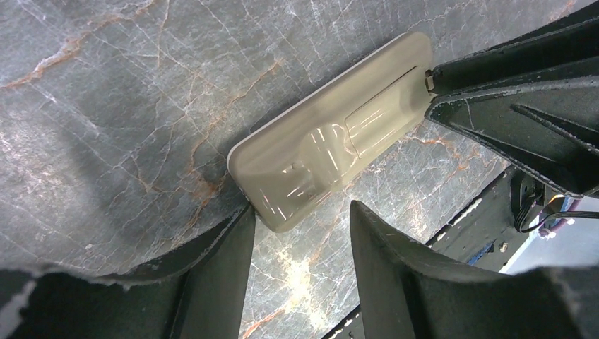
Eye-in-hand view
the beige battery cover width estimate	46 mm
